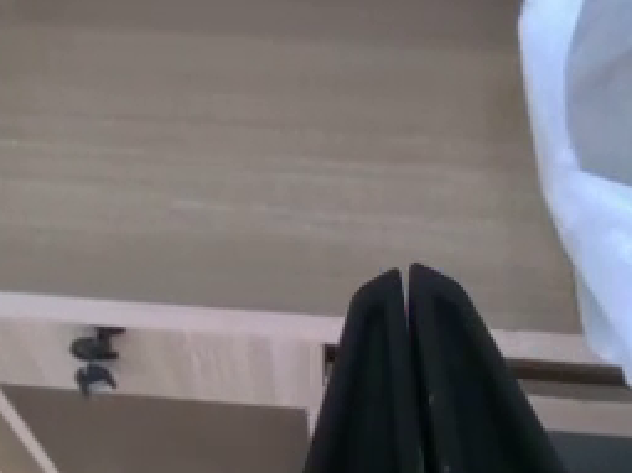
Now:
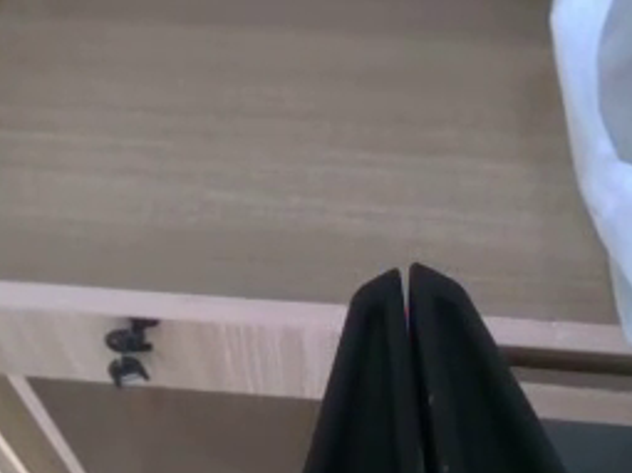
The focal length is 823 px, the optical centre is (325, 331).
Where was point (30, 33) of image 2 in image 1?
[2, 39]
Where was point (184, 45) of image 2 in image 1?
[156, 52]
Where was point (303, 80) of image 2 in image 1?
[274, 87]
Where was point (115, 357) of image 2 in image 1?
[81, 365]
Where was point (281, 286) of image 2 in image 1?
[244, 294]
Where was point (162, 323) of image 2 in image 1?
[127, 331]
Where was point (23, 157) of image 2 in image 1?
out of view
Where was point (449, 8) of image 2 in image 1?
[423, 15]
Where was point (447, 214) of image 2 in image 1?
[414, 222]
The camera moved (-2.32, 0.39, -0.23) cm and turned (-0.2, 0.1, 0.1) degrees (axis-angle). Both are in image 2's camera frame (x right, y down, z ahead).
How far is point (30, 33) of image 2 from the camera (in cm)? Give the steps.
In image 1: (2, 39)
Lens distortion: small
Corrected for the turn = (2, 39) rotated by (0.2, -0.1, -0.1) degrees = (-1, 36)
Disparity in x = -1 - 30 = -31 px
Pixels from centre = -1 - 325 = -326 px
Depth = (focal length × move right - pixels from centre × move ahead) / disparity = (823 × (-2.32) - (-326) × (-0.23)) / (-31) = (-1909.36 - 74.98) / (-31) = -1984.34 / (-31) = 64.0 cm
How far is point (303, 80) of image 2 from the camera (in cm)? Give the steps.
In image 1: (274, 87)
Lens distortion: small
Corrected for the turn = (274, 87) rotated by (0.2, -0.1, -0.1) degrees = (272, 84)
Disparity in x = 272 - 303 = -31 px
Pixels from centre = 272 - 325 = -53 px
Depth = (focal length × move right - pixels from centre × move ahead) / disparity = (823 × (-2.32) - (-53) × (-0.23)) / (-31) = (-1909.36 - 12.19) / (-31) = -1921.55 / (-31) = 62.0 cm
